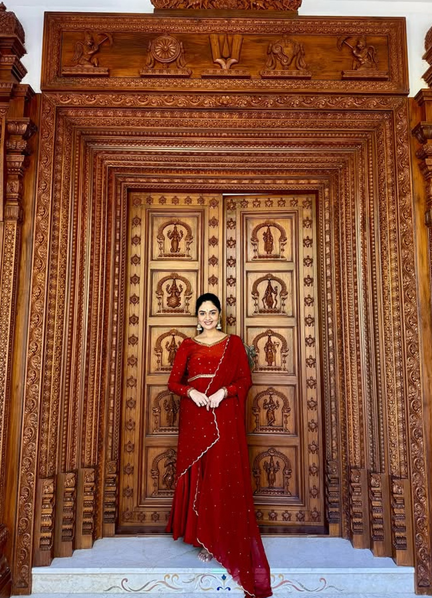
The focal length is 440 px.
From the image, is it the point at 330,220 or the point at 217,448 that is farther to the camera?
the point at 330,220

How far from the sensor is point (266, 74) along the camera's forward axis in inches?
135

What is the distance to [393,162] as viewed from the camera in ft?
11.0

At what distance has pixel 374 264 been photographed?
3.34m

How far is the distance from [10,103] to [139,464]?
2926 mm

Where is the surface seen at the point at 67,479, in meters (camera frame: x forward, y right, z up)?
(3.10, -1.04, -1.26)

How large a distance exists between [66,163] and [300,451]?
2.93 m

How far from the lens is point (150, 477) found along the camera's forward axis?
360 cm

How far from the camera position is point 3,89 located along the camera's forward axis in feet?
10.4

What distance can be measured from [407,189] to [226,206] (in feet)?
4.83

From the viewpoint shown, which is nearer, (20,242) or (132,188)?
(20,242)

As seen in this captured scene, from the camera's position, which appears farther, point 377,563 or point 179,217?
point 179,217

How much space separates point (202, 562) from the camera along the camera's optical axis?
292 centimetres

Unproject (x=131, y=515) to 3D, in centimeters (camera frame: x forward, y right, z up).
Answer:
(353, -67, -173)

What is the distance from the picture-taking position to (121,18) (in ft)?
11.5

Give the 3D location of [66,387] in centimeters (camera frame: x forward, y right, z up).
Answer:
(320, -108, -64)

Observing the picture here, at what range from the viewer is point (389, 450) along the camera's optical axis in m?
3.11

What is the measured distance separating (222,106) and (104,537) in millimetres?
3404

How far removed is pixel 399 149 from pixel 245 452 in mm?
2514

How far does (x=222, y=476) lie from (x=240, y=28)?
337 cm

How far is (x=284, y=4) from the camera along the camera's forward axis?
3502 mm
